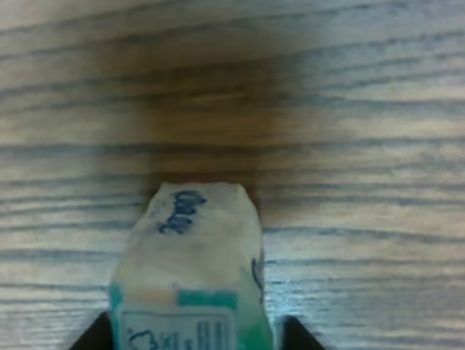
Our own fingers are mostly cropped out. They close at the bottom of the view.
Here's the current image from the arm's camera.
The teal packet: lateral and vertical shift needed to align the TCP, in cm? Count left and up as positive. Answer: (0.3, 1.8)
